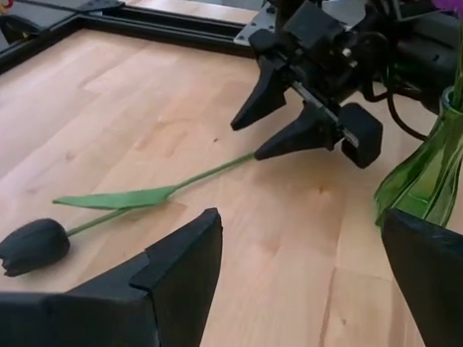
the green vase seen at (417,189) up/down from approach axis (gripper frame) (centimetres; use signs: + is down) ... 4.5
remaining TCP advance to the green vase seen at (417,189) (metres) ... 0.137
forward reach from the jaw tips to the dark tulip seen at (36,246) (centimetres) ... 10.2
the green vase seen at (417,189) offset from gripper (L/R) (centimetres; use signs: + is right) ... 10.5
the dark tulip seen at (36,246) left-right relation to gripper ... left
